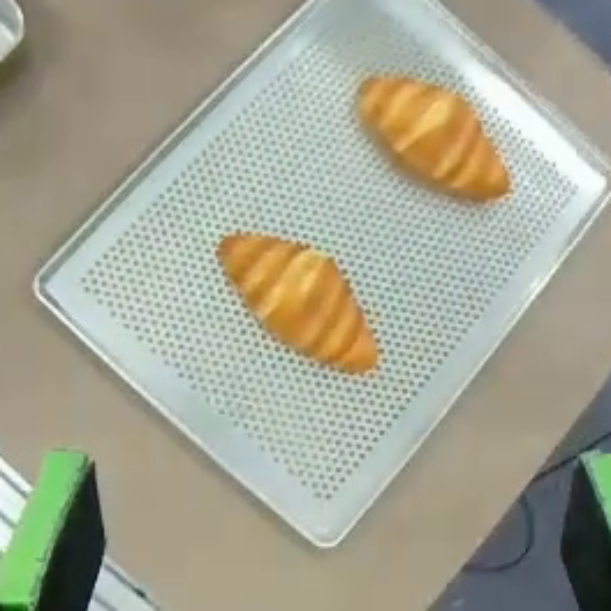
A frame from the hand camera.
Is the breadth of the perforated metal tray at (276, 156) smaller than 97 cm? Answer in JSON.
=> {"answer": true}
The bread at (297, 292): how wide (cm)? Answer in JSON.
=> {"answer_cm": 6.8}
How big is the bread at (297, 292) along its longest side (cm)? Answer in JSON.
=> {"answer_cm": 12.1}
